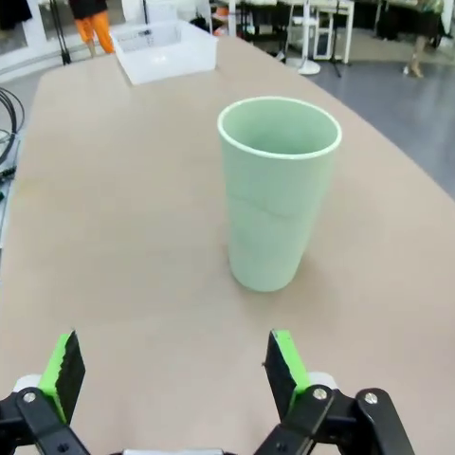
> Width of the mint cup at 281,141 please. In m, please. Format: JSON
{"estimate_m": 0.074}
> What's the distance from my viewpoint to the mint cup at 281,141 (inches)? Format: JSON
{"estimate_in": 10.4}
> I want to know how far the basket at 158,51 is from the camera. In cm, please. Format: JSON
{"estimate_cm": 64.7}
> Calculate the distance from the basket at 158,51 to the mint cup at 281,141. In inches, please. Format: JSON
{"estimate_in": 20.1}
